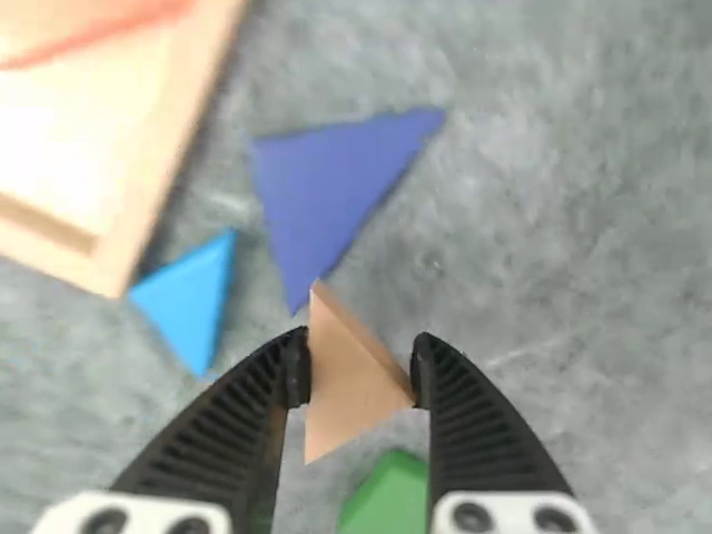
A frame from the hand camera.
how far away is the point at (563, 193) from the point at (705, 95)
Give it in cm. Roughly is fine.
4 centimetres.
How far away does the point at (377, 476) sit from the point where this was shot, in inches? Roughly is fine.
7 inches.
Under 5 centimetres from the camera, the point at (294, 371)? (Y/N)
N.
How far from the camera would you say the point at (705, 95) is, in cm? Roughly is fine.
14 centimetres.
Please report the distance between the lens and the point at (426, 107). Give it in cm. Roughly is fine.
13 centimetres.
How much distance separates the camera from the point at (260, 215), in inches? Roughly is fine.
6 inches.
